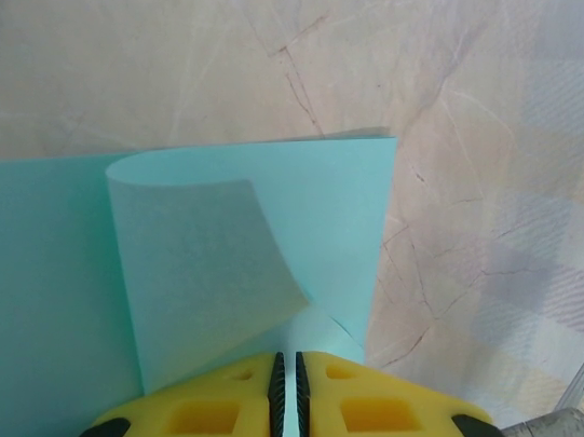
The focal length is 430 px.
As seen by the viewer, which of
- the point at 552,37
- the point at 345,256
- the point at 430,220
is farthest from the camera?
the point at 552,37

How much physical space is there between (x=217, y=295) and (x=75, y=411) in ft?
0.095

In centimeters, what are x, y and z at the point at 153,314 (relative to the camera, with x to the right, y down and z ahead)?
(-2.3, 1.6, 6.9)

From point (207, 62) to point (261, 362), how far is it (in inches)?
2.17

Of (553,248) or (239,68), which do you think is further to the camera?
(553,248)

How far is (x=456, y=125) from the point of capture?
0.400 ft

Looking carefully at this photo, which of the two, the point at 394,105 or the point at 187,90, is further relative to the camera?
the point at 394,105

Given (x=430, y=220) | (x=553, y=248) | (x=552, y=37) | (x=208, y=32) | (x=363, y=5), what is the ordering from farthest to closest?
(x=553, y=248), (x=552, y=37), (x=430, y=220), (x=363, y=5), (x=208, y=32)

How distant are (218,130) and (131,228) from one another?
20mm

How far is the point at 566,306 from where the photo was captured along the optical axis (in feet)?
1.066

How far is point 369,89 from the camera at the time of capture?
0.296 feet

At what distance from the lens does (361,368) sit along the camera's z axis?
0.080 metres

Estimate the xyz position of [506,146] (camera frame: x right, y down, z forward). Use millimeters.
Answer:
(77, -26, 153)

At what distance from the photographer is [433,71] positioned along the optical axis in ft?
0.347

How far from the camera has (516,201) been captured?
0.177m

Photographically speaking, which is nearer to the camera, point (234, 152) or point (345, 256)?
point (234, 152)

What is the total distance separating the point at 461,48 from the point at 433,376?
0.395 ft

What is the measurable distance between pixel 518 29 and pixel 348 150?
0.086 m

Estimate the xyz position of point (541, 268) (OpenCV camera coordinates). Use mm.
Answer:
(139, 28, 238)

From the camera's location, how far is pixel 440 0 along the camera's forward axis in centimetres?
9.9

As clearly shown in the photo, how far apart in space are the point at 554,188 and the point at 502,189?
0.070m

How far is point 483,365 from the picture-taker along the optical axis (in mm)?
211

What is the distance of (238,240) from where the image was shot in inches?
3.14
